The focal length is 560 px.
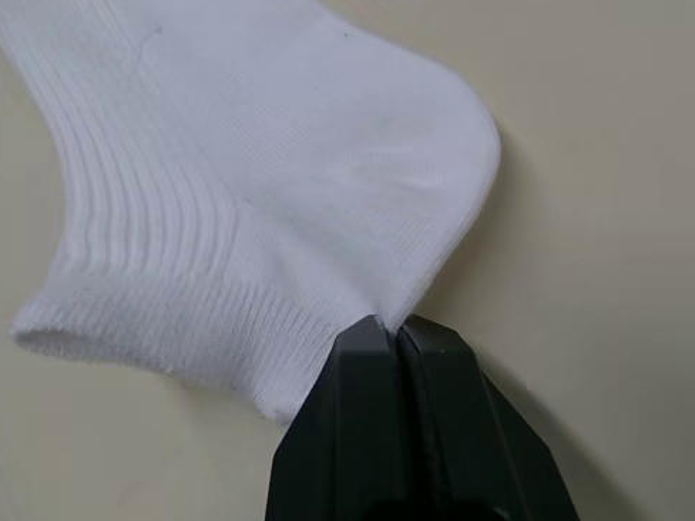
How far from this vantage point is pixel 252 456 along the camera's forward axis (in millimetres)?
102

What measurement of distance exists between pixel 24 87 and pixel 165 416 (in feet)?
0.390

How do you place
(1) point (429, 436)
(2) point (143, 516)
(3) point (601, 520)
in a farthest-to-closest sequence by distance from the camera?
(2) point (143, 516)
(3) point (601, 520)
(1) point (429, 436)

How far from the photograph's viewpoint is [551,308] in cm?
9.9

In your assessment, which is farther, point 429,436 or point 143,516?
point 143,516

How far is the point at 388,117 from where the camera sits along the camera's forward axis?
0.368 feet

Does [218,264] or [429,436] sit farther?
[218,264]

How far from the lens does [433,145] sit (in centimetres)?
10.6

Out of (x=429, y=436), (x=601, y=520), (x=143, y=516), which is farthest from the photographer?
(x=143, y=516)

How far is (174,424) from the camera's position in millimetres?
109

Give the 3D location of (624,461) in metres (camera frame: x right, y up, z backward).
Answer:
(0.045, -0.033, -0.090)

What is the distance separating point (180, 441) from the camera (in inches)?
4.26

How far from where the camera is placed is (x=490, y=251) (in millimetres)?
102

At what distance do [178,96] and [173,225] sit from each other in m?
0.040

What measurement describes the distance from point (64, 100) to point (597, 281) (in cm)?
13.6

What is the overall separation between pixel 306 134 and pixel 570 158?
2.07 inches

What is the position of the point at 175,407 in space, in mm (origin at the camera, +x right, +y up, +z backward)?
(-34, -29, -109)

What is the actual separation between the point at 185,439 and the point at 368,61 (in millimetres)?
86

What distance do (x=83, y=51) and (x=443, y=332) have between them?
127 millimetres

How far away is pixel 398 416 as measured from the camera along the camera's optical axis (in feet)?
0.213

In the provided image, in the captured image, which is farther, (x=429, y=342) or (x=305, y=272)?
(x=305, y=272)

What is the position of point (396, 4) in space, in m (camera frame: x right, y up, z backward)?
(0.011, 0.060, -0.132)

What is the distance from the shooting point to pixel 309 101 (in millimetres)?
122
